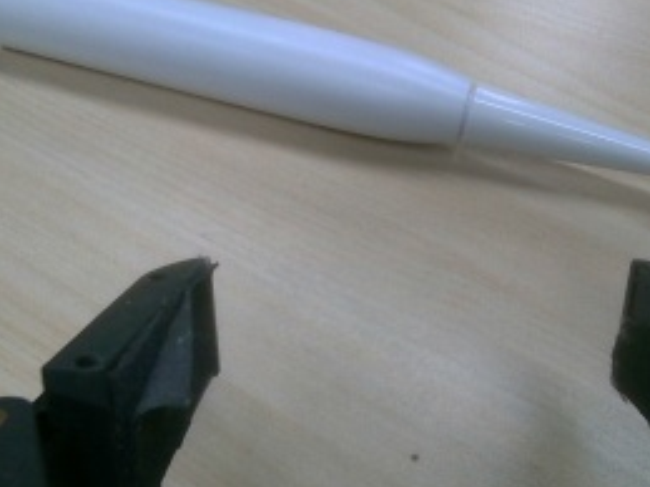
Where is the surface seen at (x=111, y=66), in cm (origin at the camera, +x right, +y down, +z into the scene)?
(-6.3, -5.3, 16.8)

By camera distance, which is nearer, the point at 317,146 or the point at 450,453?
the point at 450,453

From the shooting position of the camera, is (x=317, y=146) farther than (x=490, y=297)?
Yes

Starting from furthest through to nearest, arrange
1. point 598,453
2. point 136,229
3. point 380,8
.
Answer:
point 380,8 > point 136,229 > point 598,453

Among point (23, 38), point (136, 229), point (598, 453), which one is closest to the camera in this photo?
point (598, 453)

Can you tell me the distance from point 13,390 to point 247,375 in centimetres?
5.2

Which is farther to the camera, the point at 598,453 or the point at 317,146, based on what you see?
the point at 317,146

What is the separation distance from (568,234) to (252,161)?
90 mm

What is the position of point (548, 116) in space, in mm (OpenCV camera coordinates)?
(61, -34, 144)

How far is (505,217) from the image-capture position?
0.146 metres

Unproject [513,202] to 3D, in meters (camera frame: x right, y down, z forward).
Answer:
(0.052, -0.012, 0.148)

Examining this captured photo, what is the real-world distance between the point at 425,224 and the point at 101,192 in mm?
88

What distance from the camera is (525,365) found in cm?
12.5

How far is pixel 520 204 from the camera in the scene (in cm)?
14.8

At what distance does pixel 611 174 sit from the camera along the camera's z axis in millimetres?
152

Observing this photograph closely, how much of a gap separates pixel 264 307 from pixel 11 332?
5.9cm

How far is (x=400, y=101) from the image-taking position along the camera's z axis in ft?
0.482

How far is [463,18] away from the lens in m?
0.187

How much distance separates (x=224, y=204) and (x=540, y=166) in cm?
9.0

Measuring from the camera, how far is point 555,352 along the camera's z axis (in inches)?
4.99

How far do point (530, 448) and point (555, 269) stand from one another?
0.046 metres

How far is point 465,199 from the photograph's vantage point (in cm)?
14.9

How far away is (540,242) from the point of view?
0.142 meters
